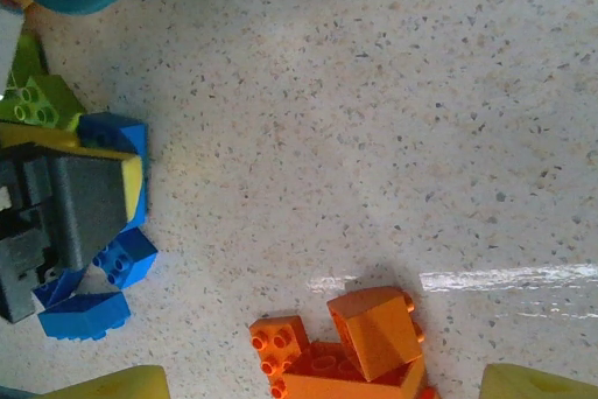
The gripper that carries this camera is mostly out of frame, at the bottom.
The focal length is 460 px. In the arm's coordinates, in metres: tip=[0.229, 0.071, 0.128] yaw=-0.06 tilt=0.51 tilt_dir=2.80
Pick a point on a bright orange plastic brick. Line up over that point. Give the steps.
Bright orange plastic brick: pixel (323, 382)
Going straight down, the gripper lands at: (456, 218)
Error right in the picture ≈ -0.048 m
Error up in the picture ≈ -0.081 m
Picture right, in the arm's axes = (cos(yaw), sin(yaw)) = (cos(-0.06), sin(-0.06)) = (0.998, -0.060)
Picture up, in the arm's axes = (-sin(yaw), cos(yaw)) = (0.060, 0.998)
Move = error right × picture right + error up × picture up = -0.048 × (0.998, -0.060) + (-0.081) × (0.060, 0.998) = (-0.053, -0.078) m
Target = tip + move = (0.229, 0.071) + (-0.053, -0.078) = (0.176, -0.007) m
Length of the move = √((-0.053)² + (-0.078)²) = 0.094 m
Already lined up (within 0.02 m)? 0.094 ≥ 0.02, so no
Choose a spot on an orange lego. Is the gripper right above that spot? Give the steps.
Orange lego: pixel (373, 320)
Going straight down, the gripper lands at: (456, 218)
Error right in the picture ≈ -0.026 m
Error up in the picture ≈ -0.045 m
Picture right, in the arm's axes = (cos(yaw), sin(yaw)) = (cos(-0.06), sin(-0.06)) = (0.998, -0.060)
Picture up, in the arm's axes = (-sin(yaw), cos(yaw)) = (0.060, 0.998)
Move = error right × picture right + error up × picture up = -0.026 × (0.998, -0.060) + (-0.045) × (0.060, 0.998) = (-0.029, -0.043) m
Target = tip + move = (0.229, 0.071) + (-0.029, -0.043) = (0.200, 0.028) m
Length of the move = √((-0.029)² + (-0.043)²) = 0.052 m
Lined up (within 0.02 m)? 0.052 ≥ 0.02, so no
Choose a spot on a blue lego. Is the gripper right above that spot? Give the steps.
Blue lego: pixel (85, 316)
Going straight down, the gripper lands at: (456, 218)
Error right in the picture ≈ -0.231 m
Error up in the picture ≈ -0.097 m
Picture right, in the arm's axes = (cos(yaw), sin(yaw)) = (cos(-0.06), sin(-0.06)) = (0.998, -0.060)
Picture up, in the arm's axes = (-sin(yaw), cos(yaw)) = (0.060, 0.998)
Move = error right × picture right + error up × picture up = -0.231 × (0.998, -0.060) + (-0.097) × (0.060, 0.998) = (-0.236, -0.083) m
Target = tip + move = (0.229, 0.071) + (-0.236, -0.083) = (-0.007, -0.012) m
Length of the move = √((-0.236)² + (-0.083)²) = 0.250 m
Lined up (within 0.02 m)? 0.250 ≥ 0.02, so no
